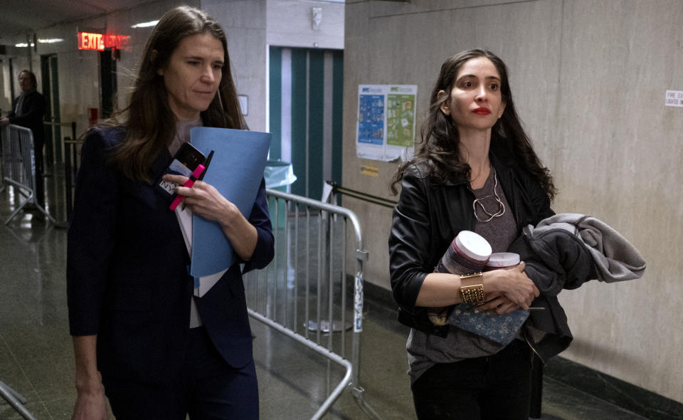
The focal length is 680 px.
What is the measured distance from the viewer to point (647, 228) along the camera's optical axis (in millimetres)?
3768

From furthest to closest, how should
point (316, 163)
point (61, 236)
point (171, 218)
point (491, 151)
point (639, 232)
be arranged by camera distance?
point (316, 163) → point (61, 236) → point (639, 232) → point (491, 151) → point (171, 218)

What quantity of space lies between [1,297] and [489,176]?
502 cm

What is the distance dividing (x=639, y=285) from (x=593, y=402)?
0.76 m

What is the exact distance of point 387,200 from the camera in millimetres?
4953

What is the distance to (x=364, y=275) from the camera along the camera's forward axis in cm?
603

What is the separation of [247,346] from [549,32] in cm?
314

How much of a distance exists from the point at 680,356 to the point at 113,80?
8.97 m

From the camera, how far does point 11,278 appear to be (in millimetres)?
6305

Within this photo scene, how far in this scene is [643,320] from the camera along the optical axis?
383 cm

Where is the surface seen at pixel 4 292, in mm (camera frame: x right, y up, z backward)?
(-2888, -711, -5859)

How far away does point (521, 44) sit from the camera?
14.5 ft

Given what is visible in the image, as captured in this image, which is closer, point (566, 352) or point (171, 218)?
point (171, 218)

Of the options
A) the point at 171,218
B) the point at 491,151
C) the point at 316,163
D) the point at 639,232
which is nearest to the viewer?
the point at 171,218

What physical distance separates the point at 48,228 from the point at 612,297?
7081 millimetres

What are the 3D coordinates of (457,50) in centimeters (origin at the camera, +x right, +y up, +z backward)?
(85, 116, -497)

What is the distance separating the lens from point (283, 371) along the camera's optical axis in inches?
174

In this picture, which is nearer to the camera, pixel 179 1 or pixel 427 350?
pixel 427 350

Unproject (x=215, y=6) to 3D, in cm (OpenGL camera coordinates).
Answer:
(-147, 237, -796)

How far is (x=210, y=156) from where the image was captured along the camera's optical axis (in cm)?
171

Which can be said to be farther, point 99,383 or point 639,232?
point 639,232

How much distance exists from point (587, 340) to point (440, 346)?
2598 millimetres

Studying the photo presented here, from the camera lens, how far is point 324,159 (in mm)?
10203
